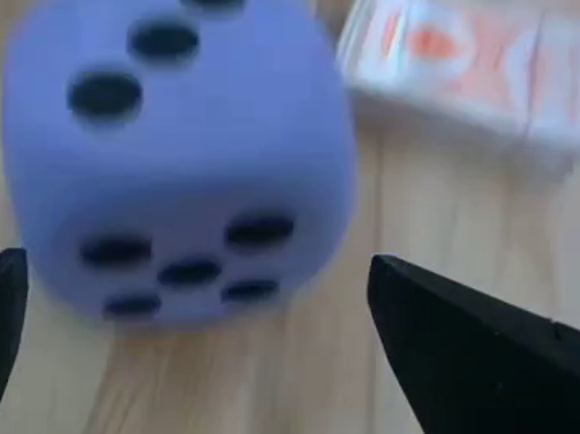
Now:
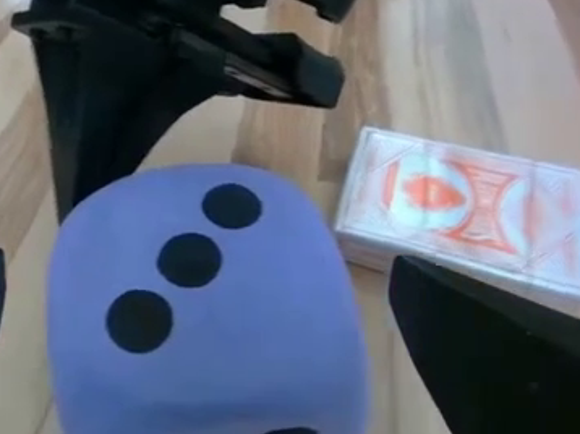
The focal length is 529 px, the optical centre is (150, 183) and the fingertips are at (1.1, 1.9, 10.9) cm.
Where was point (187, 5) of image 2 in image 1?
out of view
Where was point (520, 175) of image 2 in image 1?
[526, 26]
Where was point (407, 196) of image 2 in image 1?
[409, 46]
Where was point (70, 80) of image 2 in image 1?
out of view
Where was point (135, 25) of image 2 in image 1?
out of view
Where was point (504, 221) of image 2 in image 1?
[508, 71]
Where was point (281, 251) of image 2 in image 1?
[263, 35]
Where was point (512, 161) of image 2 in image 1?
[518, 12]
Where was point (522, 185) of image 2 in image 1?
[527, 36]
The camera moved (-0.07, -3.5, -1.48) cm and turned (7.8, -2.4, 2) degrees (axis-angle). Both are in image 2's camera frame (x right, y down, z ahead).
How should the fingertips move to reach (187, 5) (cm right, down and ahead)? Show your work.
Same point in image 1: out of view, so can't triangulate
Depth ≈ 17.0 cm
Right of the camera = (x − centre x) × depth / focal length = (187 − 150) × 17.0 / 529 = 1.2 cm
Down from the camera = (y − centre y) × depth / focal length = (5 − 183) × 17.0 / 529 = -5.7 cm
Offset = (right, down, depth) − fingertips = (1.2, -5.7, 17.0) − (1.1, 1.9, 10.9) = (0.1, -7.6, 6.1) cm
Would closing now pinch that exact spot? no
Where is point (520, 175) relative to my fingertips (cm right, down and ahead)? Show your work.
Same point in image 1: (526, 26)
Lens distortion: small
Corrected for the turn = (526, 26) rotated by (-7.8, 2.4, -2) degrees = (543, 85)
Shift in y = 85 − 175 = -90 px
Pixels from centre = 85 − 183 = -98 px
Depth = (focal length × move down − pixels from centre × move ahead) / shift = (529 × (-3.5) − (-98) × (-1.48)) / (-90) = (-1851.5 − 145.04) / (-90) = -1996.54 / (-90) = 22.2 cm
Right of the camera ≈ 15.7 cm
Down from the camera ≈ -0.3 cm
Offset = (right, down, depth) − fingertips = (15.7, -0.3, 22.2) − (1.1, 1.9, 10.9) = (14.6, -2.2, 11.3) cm
Would closing now pinch that exact spot? no
